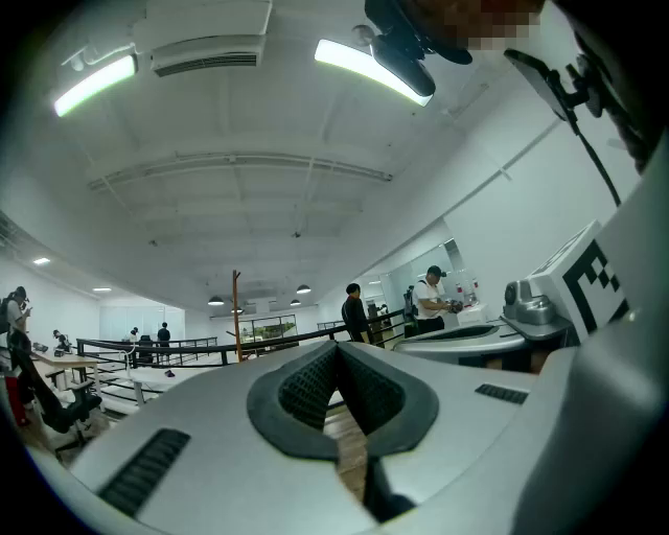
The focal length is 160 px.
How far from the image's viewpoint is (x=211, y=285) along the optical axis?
5302mm

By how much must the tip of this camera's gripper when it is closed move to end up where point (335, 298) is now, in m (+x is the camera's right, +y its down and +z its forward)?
(-0.012, 1.353, 6.288)

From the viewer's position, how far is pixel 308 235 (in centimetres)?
455.5

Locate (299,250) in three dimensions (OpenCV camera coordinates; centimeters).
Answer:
(-117.8, -46.1, 514.5)

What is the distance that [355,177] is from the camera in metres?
2.644

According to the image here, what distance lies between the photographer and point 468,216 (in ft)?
5.672

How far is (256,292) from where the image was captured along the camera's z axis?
6.472 meters

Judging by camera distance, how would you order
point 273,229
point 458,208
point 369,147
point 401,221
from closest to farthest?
point 458,208, point 369,147, point 401,221, point 273,229

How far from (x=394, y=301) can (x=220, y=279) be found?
6.690 meters

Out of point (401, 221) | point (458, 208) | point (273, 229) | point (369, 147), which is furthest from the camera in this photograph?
point (273, 229)

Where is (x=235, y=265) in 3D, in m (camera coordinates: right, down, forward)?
(-3.477, 0.063, 5.015)

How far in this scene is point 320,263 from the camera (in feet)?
20.620

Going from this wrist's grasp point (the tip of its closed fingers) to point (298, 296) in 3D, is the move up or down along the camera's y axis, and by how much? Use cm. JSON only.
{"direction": "down", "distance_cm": 139.5}

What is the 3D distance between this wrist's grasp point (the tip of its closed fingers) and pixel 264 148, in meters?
2.571

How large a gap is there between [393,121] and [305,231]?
334.1 cm

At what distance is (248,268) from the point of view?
17.751ft

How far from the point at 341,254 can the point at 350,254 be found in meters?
0.504

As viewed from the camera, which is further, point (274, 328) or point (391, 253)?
point (274, 328)

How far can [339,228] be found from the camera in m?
4.645

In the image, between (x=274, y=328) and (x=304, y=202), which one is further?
(x=274, y=328)

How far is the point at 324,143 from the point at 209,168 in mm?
1721

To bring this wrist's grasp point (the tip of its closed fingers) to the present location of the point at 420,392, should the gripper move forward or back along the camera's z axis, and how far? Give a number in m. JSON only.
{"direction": "back", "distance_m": 0.062}

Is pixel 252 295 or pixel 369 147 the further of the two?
pixel 252 295

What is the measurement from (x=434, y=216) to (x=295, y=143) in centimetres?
235.5

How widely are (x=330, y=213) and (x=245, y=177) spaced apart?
2.167 meters

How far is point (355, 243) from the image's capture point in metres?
4.310

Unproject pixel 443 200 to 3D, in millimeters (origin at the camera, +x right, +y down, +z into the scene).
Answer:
(1632, -965, 2015)
